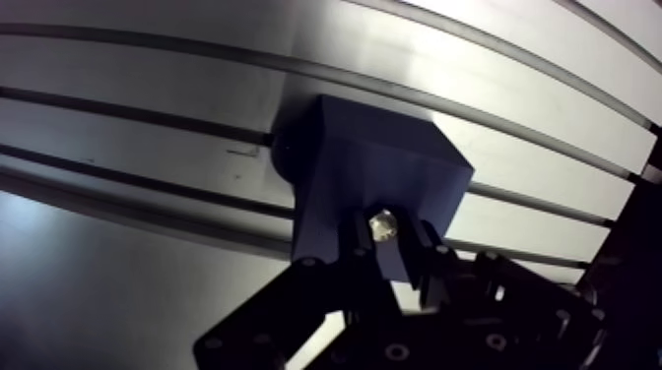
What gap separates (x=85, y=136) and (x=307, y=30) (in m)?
0.169

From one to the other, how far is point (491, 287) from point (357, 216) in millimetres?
67

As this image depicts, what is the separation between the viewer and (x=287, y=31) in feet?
0.667

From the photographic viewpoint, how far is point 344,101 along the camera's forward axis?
21.8cm

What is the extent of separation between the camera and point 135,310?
29.5 centimetres

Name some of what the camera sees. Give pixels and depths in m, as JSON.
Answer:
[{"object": "blue block", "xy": [393, 162], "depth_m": 0.168}]

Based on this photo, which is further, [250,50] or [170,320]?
[170,320]

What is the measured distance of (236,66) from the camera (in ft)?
0.697

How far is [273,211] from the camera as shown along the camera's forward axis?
0.874ft

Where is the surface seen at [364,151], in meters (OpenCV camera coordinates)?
(0.021, -0.017, 0.165)

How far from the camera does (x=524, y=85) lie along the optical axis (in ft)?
0.715

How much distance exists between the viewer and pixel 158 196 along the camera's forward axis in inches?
10.06

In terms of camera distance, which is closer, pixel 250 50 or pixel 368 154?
pixel 368 154

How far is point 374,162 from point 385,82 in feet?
0.262

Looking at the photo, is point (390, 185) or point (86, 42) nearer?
point (390, 185)

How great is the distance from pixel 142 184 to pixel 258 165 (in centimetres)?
8.9

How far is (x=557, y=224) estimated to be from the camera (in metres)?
0.273

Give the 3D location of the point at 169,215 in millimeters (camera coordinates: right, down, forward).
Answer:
(-108, 20, 264)
